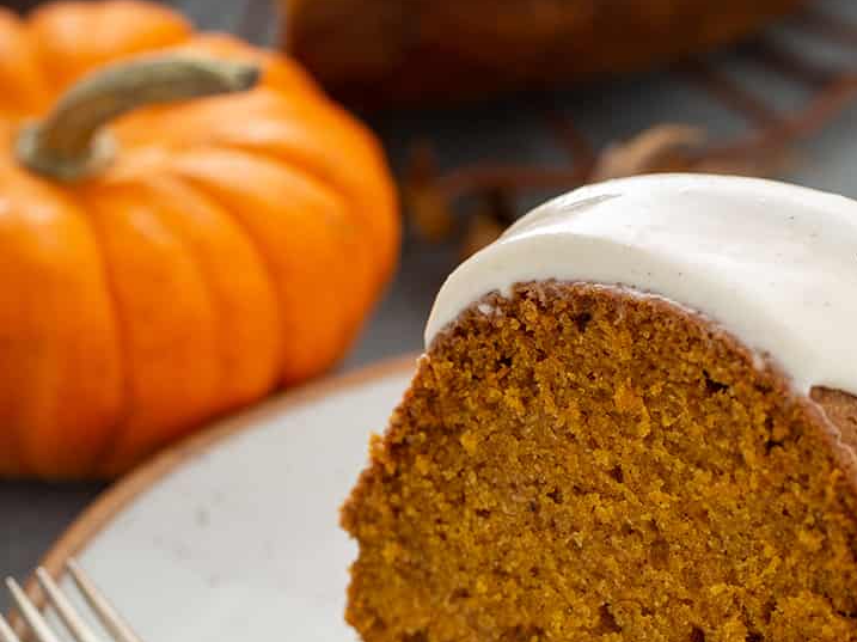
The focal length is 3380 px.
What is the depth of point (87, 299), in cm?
49.8
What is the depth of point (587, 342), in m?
0.395
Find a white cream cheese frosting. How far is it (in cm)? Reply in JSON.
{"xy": [776, 293], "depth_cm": 38.5}
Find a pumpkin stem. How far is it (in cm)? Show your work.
Position in the image: (115, 98)
Opposite edges: (17, 157), (246, 60)
Span in the image = √((246 - 17)² + (157 - 60)²) = 249 px
True span ≈ 3.7 cm
Depth = focal length × true span / span in the image = 3380 × 3.7 / 249 = 50.2 cm
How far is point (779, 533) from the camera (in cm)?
39.0
